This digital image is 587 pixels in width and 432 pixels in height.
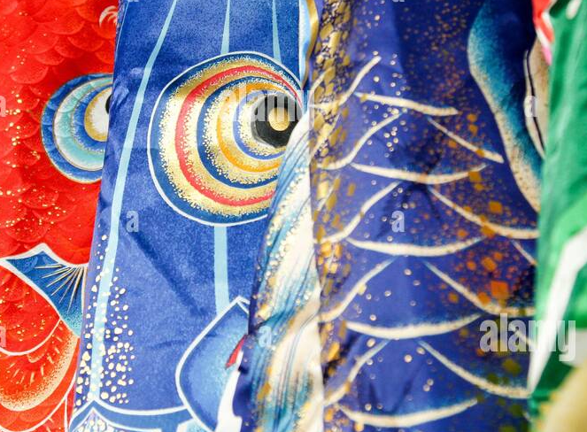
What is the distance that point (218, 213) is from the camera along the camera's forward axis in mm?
580

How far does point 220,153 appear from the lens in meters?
0.58

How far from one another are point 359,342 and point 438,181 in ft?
0.23

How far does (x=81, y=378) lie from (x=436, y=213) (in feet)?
0.80

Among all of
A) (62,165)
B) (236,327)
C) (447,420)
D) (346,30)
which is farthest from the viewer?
(62,165)

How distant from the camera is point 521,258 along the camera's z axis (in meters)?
0.40

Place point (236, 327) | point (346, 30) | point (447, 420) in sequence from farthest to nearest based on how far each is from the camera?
point (236, 327)
point (346, 30)
point (447, 420)

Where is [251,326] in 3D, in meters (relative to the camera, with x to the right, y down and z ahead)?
(-0.02, 0.05, 0.48)

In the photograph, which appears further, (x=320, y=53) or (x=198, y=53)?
(x=198, y=53)

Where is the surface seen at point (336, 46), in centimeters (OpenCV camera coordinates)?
(2, -8, 46)

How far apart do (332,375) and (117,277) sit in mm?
196

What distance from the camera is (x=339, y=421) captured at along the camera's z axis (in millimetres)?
403

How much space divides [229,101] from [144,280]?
4.5 inches

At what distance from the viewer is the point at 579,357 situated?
0.33m

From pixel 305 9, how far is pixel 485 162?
139mm

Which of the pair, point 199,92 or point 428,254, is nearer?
point 428,254

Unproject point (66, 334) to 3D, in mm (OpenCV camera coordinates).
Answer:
(-150, 78, 687)

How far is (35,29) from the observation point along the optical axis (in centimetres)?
74

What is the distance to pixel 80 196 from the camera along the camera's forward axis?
0.72 meters

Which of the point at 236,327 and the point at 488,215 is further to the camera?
the point at 236,327

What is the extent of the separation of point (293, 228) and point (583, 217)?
174 mm

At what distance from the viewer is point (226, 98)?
59 cm

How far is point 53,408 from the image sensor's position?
26.3 inches
